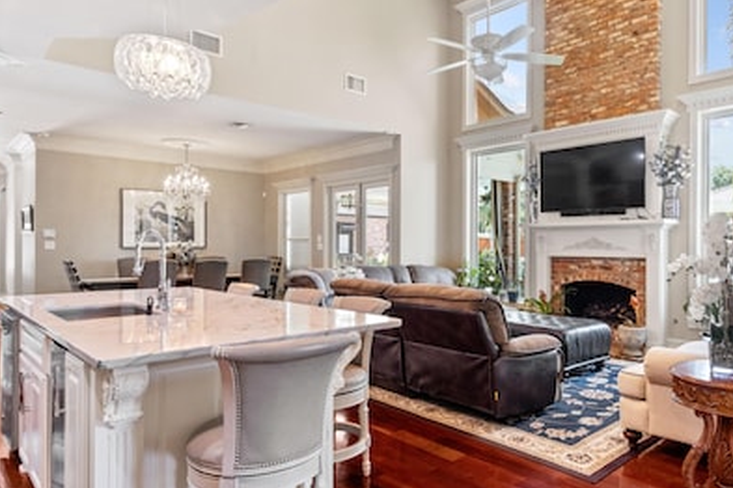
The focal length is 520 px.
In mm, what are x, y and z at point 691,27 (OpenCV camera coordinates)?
(3726, -2503, 5401)

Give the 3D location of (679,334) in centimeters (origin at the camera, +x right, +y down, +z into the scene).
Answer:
(356, 103, 542)

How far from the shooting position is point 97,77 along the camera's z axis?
18.6 feet

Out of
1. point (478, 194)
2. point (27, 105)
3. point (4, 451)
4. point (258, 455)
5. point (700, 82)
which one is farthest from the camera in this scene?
point (478, 194)

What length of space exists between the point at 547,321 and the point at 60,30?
4734mm

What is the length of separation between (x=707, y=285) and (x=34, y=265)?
30.8 ft

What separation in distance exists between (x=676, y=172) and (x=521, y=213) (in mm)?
2502

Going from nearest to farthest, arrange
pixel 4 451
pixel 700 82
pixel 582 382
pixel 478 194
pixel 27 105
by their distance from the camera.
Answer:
pixel 4 451 < pixel 582 382 < pixel 700 82 < pixel 27 105 < pixel 478 194

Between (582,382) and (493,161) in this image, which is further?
(493,161)

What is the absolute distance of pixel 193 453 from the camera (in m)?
2.02

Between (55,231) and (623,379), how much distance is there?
346 inches

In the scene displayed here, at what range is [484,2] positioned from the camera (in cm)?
797

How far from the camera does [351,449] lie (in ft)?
9.09

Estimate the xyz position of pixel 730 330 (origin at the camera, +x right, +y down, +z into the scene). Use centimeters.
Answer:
(171, 41, 221)

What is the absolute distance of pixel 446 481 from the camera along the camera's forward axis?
2.82 meters

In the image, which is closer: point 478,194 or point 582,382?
point 582,382

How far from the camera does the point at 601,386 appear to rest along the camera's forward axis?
4.34 m

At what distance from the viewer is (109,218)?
9.59m

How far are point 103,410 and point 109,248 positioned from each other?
8315 millimetres

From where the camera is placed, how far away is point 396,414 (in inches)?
156

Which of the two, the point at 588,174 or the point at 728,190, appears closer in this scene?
the point at 728,190

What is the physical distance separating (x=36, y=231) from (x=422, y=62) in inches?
254

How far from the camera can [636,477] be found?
8.84ft
